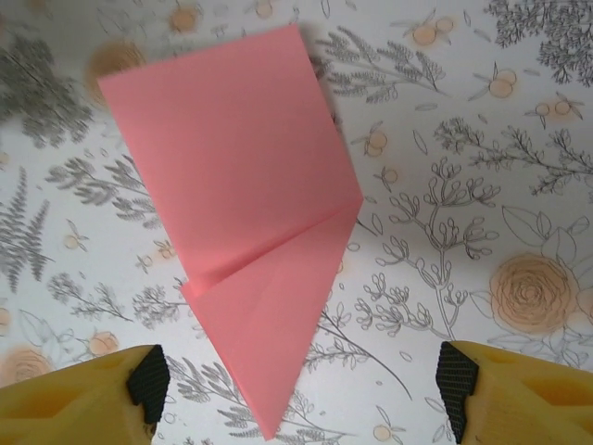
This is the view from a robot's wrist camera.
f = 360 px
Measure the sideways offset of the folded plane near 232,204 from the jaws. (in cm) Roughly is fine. 3 cm to the left
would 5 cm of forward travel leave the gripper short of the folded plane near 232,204 yep
